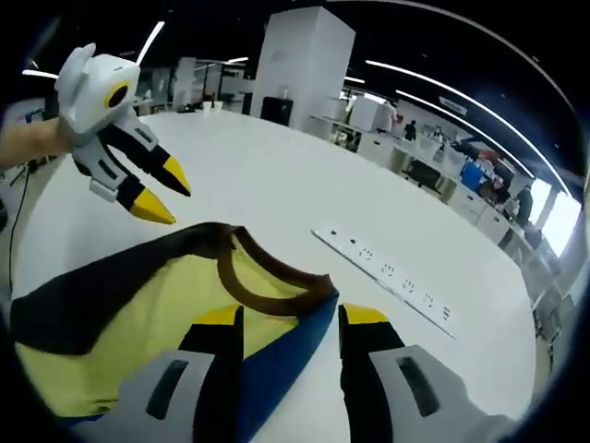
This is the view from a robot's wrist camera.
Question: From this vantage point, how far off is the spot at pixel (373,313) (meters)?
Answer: 0.085 meters

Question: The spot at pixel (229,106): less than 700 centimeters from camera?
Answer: Yes

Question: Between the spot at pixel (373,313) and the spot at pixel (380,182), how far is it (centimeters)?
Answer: 58.0 centimeters

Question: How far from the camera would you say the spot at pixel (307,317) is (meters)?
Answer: 0.157 meters

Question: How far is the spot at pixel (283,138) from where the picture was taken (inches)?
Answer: 30.0 inches

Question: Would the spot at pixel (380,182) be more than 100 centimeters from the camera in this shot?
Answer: No

